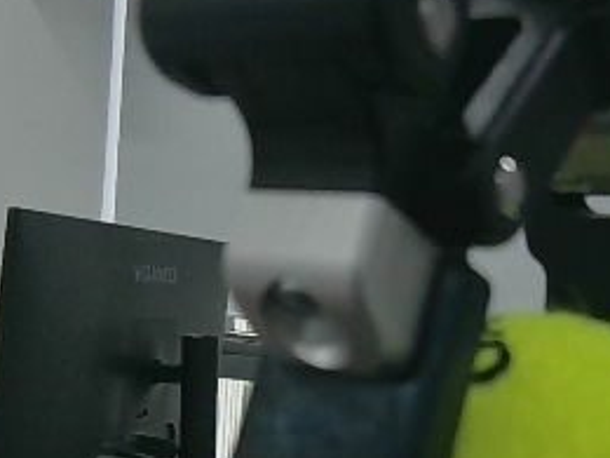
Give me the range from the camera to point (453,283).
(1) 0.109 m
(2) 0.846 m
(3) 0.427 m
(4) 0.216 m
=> 1
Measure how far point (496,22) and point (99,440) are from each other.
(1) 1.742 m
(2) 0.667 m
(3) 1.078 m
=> 3
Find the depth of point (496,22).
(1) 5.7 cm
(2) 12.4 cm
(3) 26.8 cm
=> 2
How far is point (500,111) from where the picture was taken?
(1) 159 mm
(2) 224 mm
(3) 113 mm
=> 3
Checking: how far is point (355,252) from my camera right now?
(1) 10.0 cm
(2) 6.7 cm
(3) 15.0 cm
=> 1
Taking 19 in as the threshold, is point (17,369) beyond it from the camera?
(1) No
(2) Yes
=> 2
